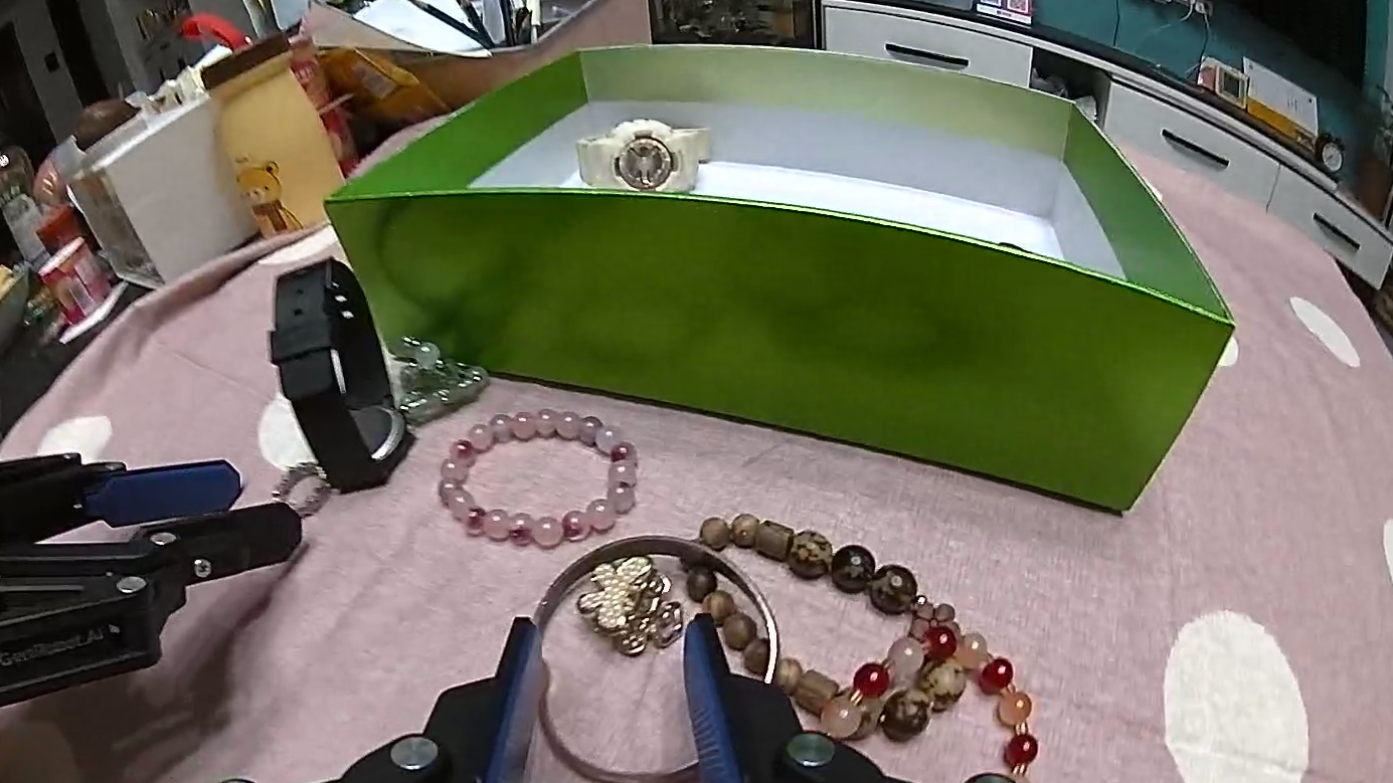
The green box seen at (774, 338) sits 15.7 centimeters from the camera.
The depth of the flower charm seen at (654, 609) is 14.5 centimeters.
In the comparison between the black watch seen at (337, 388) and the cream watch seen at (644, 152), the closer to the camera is the black watch.
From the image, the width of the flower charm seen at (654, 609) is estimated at 2.2 centimeters.
